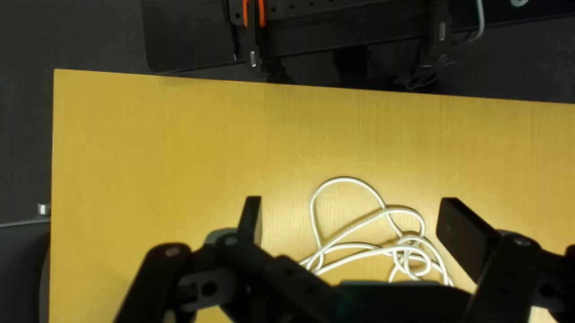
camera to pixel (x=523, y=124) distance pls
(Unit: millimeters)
~404 millimeters

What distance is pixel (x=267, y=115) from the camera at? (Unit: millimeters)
~491 millimeters

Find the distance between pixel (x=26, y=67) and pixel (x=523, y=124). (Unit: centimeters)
~188.0 centimeters

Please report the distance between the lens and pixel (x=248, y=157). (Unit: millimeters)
~505 millimeters

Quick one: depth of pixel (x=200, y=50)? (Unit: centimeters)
~49.3 centimeters

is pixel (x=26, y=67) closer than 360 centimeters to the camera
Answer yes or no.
yes

